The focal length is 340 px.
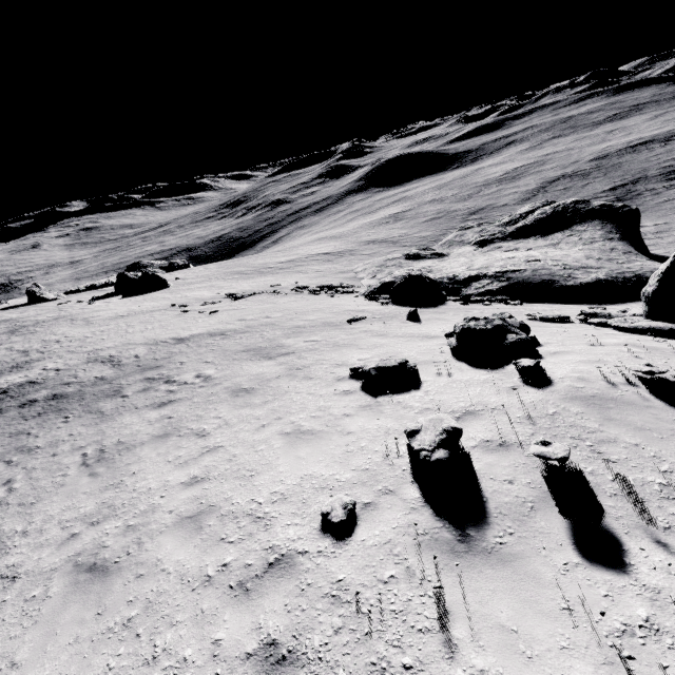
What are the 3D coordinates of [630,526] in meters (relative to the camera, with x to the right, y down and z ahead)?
(3.51, 2.27, 4.05)

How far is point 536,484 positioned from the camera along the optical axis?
4758mm

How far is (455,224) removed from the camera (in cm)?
5650

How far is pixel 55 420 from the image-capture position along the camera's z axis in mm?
11820

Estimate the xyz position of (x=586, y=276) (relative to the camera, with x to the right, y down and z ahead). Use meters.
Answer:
(15.45, -3.76, 20.91)

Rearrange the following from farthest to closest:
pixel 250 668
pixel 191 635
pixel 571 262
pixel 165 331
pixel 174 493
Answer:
1. pixel 571 262
2. pixel 165 331
3. pixel 174 493
4. pixel 191 635
5. pixel 250 668

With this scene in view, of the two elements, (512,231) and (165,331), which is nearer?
(165,331)

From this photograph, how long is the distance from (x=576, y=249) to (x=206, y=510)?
32324 mm

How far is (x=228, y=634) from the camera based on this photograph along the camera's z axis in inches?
152

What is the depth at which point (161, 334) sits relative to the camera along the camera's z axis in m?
19.4

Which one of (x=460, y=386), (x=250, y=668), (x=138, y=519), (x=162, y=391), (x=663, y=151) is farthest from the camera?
(x=663, y=151)

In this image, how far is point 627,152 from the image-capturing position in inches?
2451

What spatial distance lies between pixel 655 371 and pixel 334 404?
6.52 meters

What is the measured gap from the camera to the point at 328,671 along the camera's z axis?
321cm

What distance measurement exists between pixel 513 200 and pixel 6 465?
69842 millimetres

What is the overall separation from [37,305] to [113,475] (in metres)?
43.4

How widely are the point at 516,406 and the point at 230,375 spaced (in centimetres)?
938

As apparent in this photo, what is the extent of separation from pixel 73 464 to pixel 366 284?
88.3ft

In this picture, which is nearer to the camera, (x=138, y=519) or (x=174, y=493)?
(x=138, y=519)

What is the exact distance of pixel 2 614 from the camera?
207 inches

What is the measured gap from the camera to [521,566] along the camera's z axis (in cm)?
379

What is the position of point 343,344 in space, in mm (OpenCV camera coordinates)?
(226, 267, 13156)
